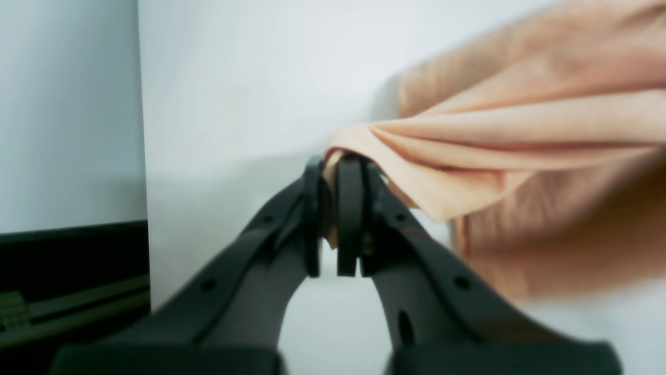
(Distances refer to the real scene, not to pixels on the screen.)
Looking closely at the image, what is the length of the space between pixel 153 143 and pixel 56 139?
0.576 ft

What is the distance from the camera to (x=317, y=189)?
3.80 inches

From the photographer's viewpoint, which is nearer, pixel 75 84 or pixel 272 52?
pixel 272 52

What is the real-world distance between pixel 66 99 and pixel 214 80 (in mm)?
261

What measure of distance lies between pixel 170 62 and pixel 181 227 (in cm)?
18.0

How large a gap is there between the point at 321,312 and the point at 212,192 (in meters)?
0.154

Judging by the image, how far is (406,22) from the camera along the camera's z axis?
18.4 cm

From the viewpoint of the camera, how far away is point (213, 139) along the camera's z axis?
0.902 feet

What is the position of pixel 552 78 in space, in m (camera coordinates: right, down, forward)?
(0.107, -0.056, 0.139)

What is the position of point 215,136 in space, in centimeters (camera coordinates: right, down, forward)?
(-12.0, -5.2, 27.4)

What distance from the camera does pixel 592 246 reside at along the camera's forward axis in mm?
142

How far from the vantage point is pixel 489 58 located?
6.16 inches

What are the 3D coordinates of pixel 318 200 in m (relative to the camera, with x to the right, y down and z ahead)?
(-0.007, 0.004, 0.096)

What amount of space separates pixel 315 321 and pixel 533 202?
169 mm

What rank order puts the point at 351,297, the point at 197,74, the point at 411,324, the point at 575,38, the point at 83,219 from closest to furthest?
the point at 411,324, the point at 575,38, the point at 351,297, the point at 197,74, the point at 83,219

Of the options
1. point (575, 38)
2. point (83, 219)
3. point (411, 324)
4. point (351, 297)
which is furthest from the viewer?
point (83, 219)

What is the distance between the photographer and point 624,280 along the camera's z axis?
14.0 cm

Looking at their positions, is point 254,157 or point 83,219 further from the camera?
point 83,219

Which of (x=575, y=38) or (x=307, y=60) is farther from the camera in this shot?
(x=307, y=60)

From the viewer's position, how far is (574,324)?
15.0 centimetres

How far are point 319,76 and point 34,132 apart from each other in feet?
1.313

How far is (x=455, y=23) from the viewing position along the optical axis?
0.169 meters

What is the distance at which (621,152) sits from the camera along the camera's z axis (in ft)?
0.424
